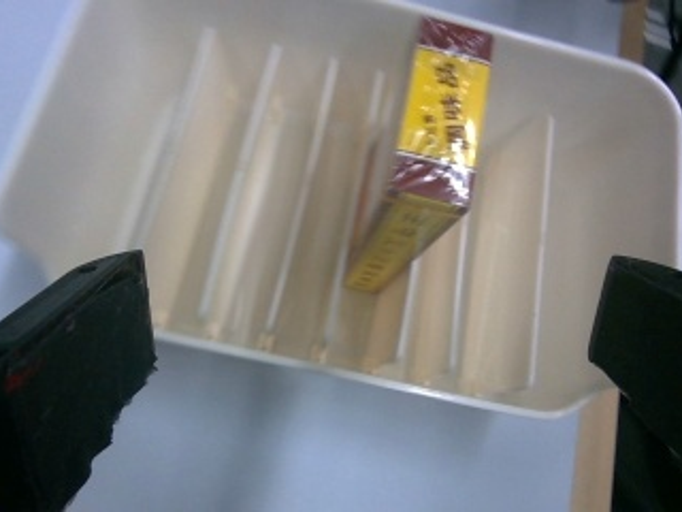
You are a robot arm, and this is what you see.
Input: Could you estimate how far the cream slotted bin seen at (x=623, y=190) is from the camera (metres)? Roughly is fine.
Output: 0.20
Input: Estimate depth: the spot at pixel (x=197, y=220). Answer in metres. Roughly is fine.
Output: 0.23
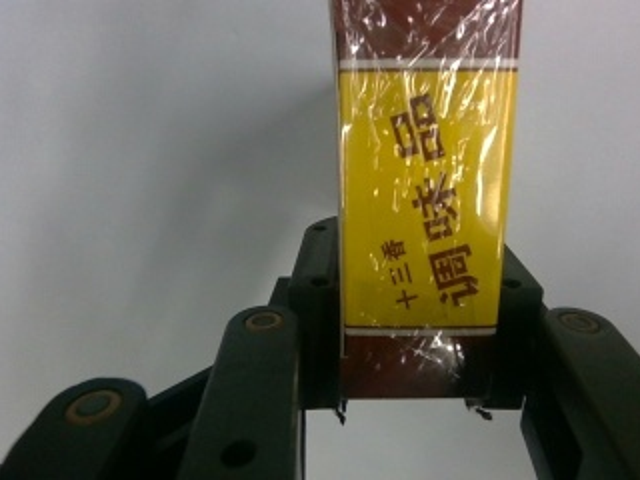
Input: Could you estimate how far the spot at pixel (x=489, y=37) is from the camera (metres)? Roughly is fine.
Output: 0.06
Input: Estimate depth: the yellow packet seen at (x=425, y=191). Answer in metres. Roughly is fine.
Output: 0.07
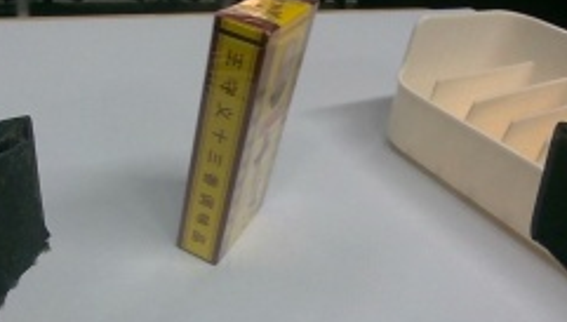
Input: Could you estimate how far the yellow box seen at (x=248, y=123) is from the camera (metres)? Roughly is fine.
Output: 0.21
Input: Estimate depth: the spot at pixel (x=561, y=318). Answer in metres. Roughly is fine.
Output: 0.27
